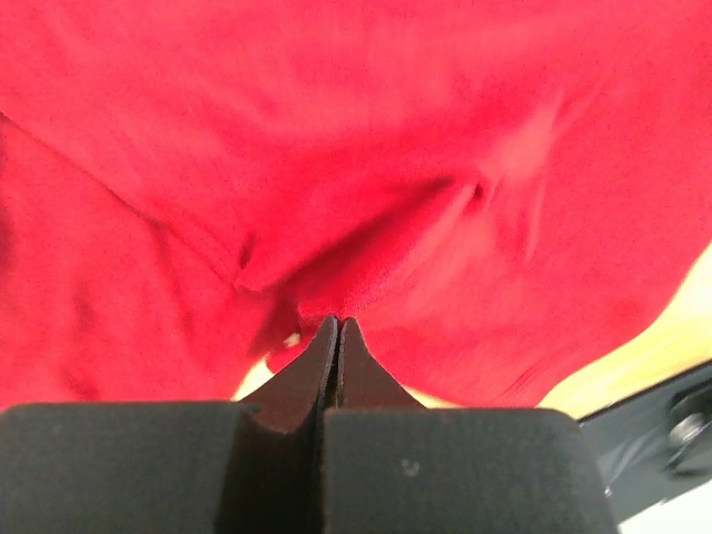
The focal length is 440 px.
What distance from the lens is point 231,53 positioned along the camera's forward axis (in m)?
0.22

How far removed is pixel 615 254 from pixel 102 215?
13.44 inches

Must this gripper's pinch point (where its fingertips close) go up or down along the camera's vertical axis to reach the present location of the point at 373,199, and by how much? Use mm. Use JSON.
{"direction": "up", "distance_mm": 61}

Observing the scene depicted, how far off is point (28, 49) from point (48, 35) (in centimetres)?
1.1

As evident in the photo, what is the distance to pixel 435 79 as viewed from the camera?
0.838 feet

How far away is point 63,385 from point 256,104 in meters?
0.18

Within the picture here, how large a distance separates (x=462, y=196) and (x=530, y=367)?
15.0cm

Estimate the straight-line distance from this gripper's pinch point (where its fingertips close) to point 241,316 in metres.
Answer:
0.12

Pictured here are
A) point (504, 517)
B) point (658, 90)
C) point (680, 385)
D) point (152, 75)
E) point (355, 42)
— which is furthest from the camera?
point (680, 385)

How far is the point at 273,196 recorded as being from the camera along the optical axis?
24.2 centimetres

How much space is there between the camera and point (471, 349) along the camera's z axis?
307 millimetres

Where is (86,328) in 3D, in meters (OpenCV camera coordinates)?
(-0.145, 0.030, 0.229)

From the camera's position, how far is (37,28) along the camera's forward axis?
0.640 feet

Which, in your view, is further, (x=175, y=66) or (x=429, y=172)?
(x=429, y=172)

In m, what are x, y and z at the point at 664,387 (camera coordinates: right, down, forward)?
(0.268, 0.101, 0.378)

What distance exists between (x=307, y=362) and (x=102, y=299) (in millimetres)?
177

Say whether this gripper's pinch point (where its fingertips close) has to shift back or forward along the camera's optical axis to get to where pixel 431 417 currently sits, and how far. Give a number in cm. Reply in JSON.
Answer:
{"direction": "back", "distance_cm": 11.7}

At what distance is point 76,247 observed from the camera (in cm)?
21.9

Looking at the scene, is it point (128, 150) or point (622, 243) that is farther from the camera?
point (622, 243)

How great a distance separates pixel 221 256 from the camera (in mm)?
241

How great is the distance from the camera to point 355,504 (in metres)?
0.03

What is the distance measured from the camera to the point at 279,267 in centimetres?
24.6

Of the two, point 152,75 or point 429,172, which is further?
point 429,172

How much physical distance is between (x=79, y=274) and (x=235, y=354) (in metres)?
0.09

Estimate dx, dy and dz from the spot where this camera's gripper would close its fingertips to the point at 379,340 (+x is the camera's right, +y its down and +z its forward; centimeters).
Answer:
(2.0, 2.5, 12.9)

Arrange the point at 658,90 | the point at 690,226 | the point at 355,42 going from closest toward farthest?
the point at 355,42 → the point at 658,90 → the point at 690,226

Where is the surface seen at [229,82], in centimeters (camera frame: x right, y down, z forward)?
(-6.7, -9.8, 22.4)
